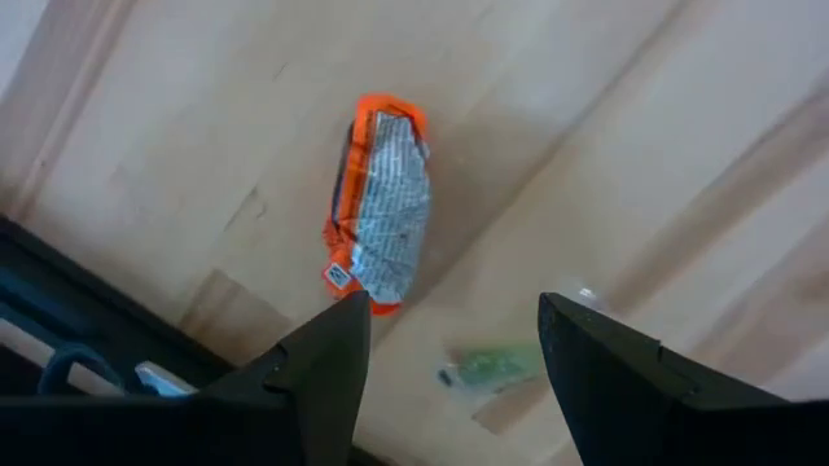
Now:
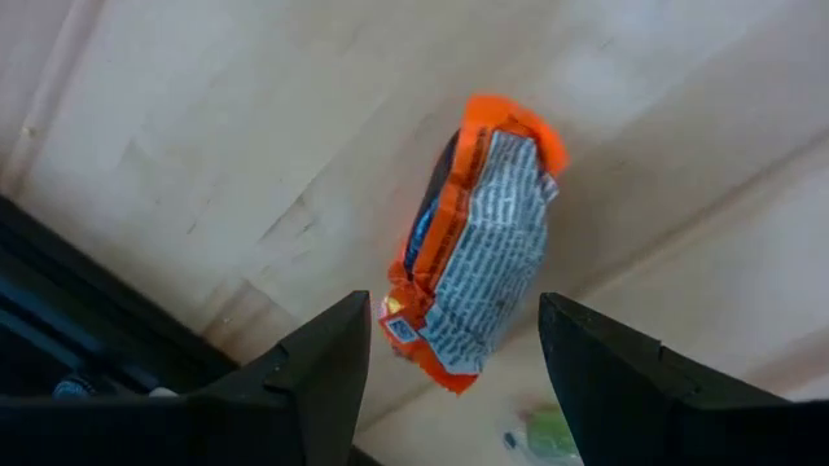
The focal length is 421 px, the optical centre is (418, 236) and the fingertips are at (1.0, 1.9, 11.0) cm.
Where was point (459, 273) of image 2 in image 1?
[369, 213]
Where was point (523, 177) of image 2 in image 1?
[406, 145]
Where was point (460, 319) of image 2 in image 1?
[375, 251]
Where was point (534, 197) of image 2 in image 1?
[415, 156]
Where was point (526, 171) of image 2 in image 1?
[407, 140]
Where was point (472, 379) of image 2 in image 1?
[395, 307]
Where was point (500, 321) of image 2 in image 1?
[408, 253]
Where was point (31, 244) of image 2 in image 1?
[34, 254]
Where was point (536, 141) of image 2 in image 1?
[410, 119]
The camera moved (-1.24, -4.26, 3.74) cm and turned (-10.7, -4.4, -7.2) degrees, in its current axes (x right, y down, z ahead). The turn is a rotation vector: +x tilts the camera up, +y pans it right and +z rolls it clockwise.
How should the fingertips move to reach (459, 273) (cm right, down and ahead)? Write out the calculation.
Match in image 1: (369, 213)
Lens distortion: small
Corrected for the turn = (369, 213) rotated by (10.7, 4.4, 7.2) degrees = (409, 129)
Disparity in y = 129 − 273 = -144 px
Pixels from centre = 129 − 236 = -107 px
Depth = (focal length × move down − pixels from centre × move ahead) ÷ disparity = (421 × (-4.26) − (-107) × 3.74) ÷ (-144) = (-1793.46 − (-400.18)) ÷ (-144) = -1393.28 ÷ (-144) = 9.7 cm
Right of the camera = (x − centre x) × depth ÷ focal length = (459 − 418) × 9.7 ÷ 421 = 0.9 cm
Down from the camera = (y − centre y) × depth ÷ focal length = (273 − 236) × 9.7 ÷ 421 = 0.9 cm
From the fingertips = (right, down, depth) − fingertips = (0.9, 0.9, 9.7) − (1.0, 1.9, 11.0) = (-0.1, -1.0, -1.3) cm
Between the fingers? maybe
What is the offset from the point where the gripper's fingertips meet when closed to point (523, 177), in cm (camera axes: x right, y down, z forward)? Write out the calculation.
Match in image 1: (406, 145)
Lens distortion: small
Corrected for the turn = (406, 145) rotated by (10.7, 4.4, 7.2) degrees = (456, 59)
Disparity in y = 59 − 177 = -118 px
Pixels from centre = 59 − 236 = -177 px
Depth = (focal length × move down − pixels from centre × move ahead) ÷ disparity = (421 × (-4.26) − (-177) × 3.74) ÷ (-118) = (-1793.46 − (-661.98)) ÷ (-118) = -1131.48 ÷ (-118) = 9.6 cm
Right of the camera = (x − centre x) × depth ÷ focal length = (523 − 418) × 9.6 ÷ 421 = 2.4 cm
Down from the camera = (y − centre y) × depth ÷ focal length = (177 − 236) × 9.6 ÷ 421 = -1.3 cm
From the fingertips = (right, down, depth) − fingertips = (2.4, -1.3, 9.6) − (1.0, 1.9, 11.0) = (1.4, -3.2, -1.4) cm
Between the fingers? no
